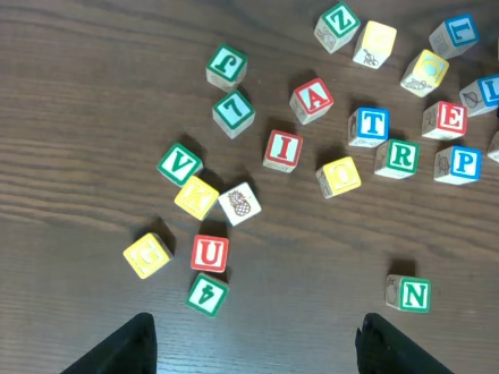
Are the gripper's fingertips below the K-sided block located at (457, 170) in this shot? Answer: Yes.
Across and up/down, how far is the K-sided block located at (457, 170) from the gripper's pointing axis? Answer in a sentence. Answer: Aligning the claw with the K-sided block located at (457, 170) in the gripper's frame takes 197 millimetres to the right and 54 millimetres down.
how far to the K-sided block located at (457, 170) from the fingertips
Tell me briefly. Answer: Around 333 millimetres, I'd say.
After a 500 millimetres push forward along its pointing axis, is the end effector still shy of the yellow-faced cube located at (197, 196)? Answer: no
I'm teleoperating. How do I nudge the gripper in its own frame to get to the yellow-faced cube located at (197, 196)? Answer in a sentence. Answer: It's 51 millimetres to the left, 68 millimetres down and 230 millimetres forward in the gripper's frame.
